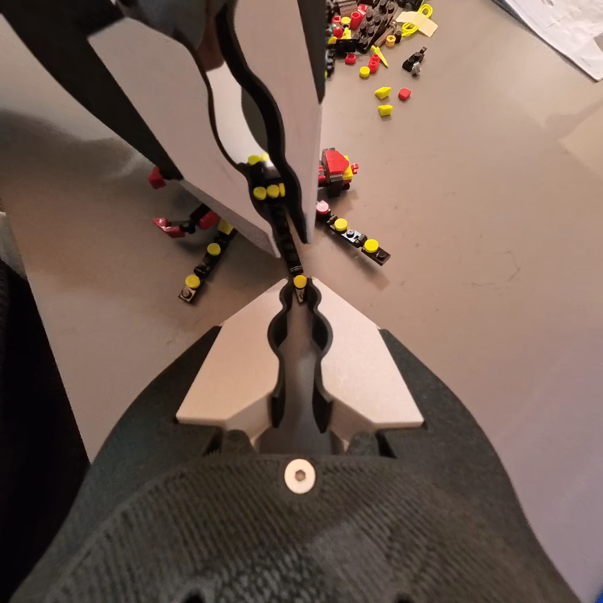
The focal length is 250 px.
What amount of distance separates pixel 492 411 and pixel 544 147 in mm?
194

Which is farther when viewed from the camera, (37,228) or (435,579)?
(37,228)

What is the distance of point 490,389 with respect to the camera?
0.143 metres

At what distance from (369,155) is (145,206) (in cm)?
16.3

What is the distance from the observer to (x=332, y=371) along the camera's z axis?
0.254ft

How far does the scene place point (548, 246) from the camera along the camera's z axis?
6.52 inches

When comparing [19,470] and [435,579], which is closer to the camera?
[435,579]

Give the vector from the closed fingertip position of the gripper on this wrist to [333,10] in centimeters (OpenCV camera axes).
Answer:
(2.7, -23.6, 6.5)

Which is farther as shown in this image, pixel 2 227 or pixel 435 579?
pixel 2 227

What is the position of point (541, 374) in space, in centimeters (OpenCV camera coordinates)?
(13.8, 4.2, 14.5)

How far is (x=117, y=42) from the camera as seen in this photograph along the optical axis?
0.072 meters

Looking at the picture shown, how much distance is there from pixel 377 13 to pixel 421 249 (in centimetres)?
20.3

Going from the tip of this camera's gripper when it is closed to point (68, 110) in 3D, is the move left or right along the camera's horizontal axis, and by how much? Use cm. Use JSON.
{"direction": "left", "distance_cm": 18.0}

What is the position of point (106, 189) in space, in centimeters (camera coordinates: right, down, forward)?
(-13.7, -7.9, 17.8)

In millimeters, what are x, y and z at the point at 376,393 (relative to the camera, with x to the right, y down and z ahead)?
(21, 26, 71)

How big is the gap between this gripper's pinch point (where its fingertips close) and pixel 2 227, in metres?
0.227

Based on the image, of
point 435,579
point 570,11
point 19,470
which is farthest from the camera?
point 570,11

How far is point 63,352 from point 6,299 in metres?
0.048

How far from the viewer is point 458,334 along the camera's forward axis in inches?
5.96

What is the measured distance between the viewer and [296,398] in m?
0.142

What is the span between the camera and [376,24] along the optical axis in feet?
0.668

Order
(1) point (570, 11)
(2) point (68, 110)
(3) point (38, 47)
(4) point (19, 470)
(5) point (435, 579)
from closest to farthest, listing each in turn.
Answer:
(5) point (435, 579) → (3) point (38, 47) → (4) point (19, 470) → (2) point (68, 110) → (1) point (570, 11)

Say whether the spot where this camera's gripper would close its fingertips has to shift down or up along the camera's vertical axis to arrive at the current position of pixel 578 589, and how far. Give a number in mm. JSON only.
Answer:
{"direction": "down", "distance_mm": 151}

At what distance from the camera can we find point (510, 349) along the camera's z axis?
0.149 metres

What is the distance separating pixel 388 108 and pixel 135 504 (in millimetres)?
250

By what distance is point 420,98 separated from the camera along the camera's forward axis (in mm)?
199

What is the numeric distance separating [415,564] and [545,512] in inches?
5.98
